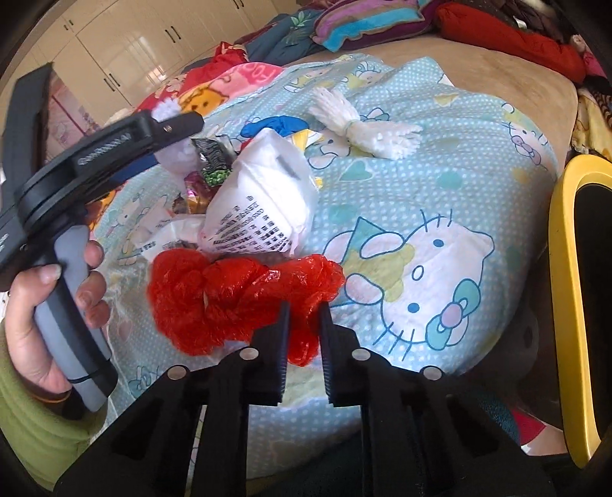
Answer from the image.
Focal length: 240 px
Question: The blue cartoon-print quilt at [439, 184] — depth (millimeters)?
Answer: It's roughly 154 mm from the lens.

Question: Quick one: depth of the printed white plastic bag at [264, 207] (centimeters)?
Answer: I'd estimate 12.6 cm.

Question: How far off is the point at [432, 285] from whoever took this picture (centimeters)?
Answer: About 12.7 cm from the camera.

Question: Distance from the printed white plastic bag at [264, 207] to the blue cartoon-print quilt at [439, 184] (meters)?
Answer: approx 0.132 m

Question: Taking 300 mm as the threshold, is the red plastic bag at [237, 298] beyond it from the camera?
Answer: nope

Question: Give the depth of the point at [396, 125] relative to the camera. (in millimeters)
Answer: Somewhere near 170 mm.

